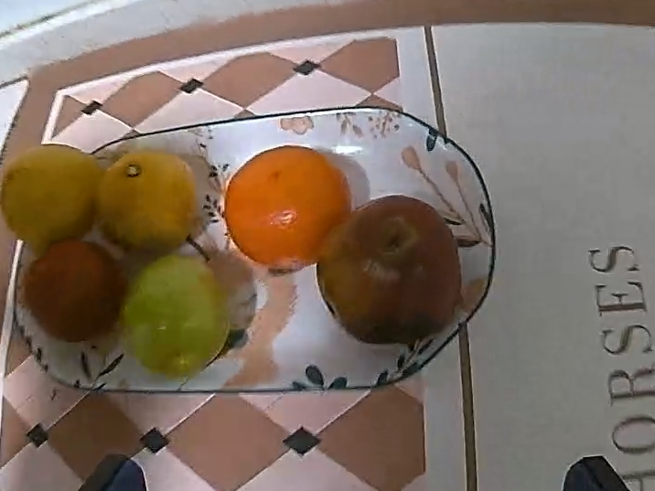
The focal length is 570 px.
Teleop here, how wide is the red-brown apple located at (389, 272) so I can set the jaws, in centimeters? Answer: 6.3 centimeters
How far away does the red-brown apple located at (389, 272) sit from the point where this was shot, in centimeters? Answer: 23.5 centimeters
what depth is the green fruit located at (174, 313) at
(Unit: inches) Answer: 10.0 inches
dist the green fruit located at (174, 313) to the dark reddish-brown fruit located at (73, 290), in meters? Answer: 0.064 meters
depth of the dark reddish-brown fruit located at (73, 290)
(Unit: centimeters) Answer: 26.8 centimeters
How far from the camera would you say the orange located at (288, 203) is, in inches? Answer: 10.3 inches
